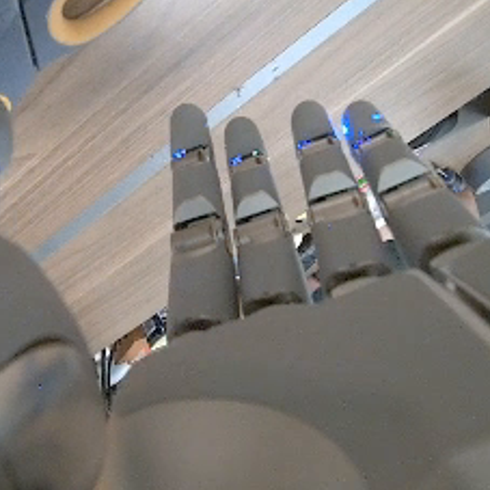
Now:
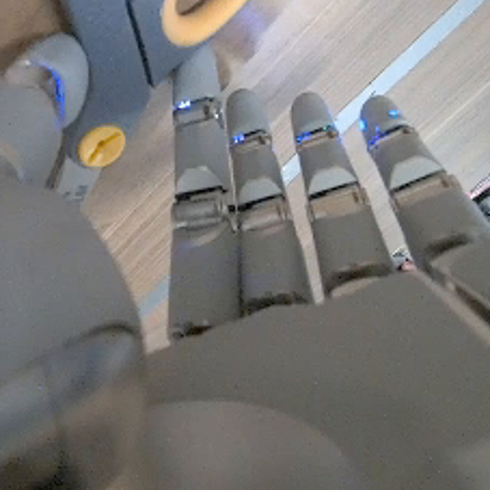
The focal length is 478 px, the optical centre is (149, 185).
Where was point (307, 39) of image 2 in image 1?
[212, 16]
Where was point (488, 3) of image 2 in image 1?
[381, 2]
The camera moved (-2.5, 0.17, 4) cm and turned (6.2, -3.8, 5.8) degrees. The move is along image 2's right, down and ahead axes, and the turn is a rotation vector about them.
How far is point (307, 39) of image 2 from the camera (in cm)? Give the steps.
In image 1: (212, 16)
Lens distortion: small, but non-square pixels can throw off triangulation
Estimated depth: about 19.5 cm
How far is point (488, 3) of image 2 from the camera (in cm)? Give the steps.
In image 1: (381, 2)
Lens distortion: small, but non-square pixels can throw off triangulation
Estimated depth: about 23.9 cm
